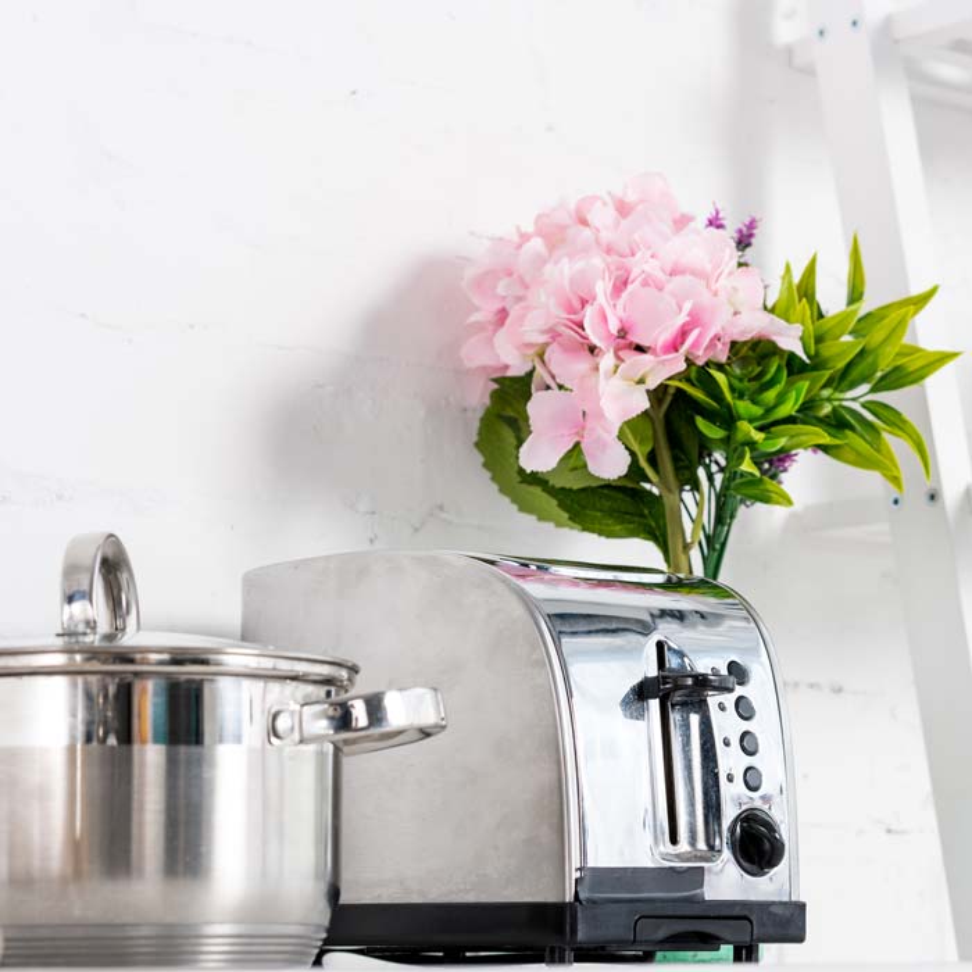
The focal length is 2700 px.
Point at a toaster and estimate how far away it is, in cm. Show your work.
Location: (551, 756)
Edges: (243, 610), (797, 876)
Size in the image = √((797 − 243)² + (876 − 610)²) = 615 px
Real size ≈ 30.2 cm
Depth = focal length × real size ÷ size in the image = 2700 × 30.2 ÷ 615 = 132.6 cm
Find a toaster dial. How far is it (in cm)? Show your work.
Location: (756, 842)
Edges: (747, 810), (765, 874)
Size in the image = √((765 − 747)² + (874 − 810)²) = 66 px
Real size ≈ 3.3 cm
Depth = focal length × real size ÷ size in the image = 2700 × 3.3 ÷ 66 = 135.0 cm
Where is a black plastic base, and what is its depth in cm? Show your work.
Location: (570, 926)
Edges: (328, 935), (803, 922)
Size in the image = √((803 − 328)² + (935 − 922)²) = 475 px
Real size ≈ 22.9 cm
Depth = focal length × real size ÷ size in the image = 2700 × 22.9 ÷ 475 = 130.2 cm
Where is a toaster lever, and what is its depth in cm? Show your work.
Location: (686, 685)
Edges: (644, 686), (735, 683)
Size in the image = √((735 − 644)² + (686 − 683)²) = 91 px
Real size ≈ 4.4 cm
Depth = focal length × real size ÷ size in the image = 2700 × 4.4 ÷ 91 = 130.5 cm
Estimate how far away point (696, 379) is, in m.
1.527
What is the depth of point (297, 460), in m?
1.584
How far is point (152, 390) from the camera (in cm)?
153.1
